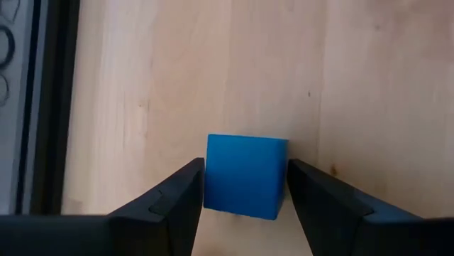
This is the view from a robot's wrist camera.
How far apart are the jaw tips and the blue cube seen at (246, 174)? Distance is 2.0 centimetres.
